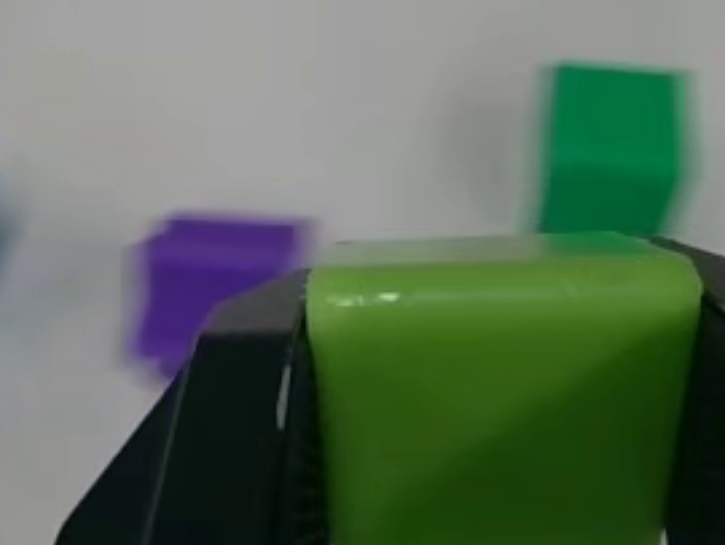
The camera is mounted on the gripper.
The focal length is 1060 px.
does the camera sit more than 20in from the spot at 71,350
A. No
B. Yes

A.

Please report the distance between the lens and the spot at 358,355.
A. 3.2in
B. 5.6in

A.

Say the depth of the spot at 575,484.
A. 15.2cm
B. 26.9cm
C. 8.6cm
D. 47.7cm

C.

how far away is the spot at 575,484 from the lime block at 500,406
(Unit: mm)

10mm

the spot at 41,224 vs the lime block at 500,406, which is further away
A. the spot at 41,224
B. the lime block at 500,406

A.

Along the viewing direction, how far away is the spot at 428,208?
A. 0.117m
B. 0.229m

B.

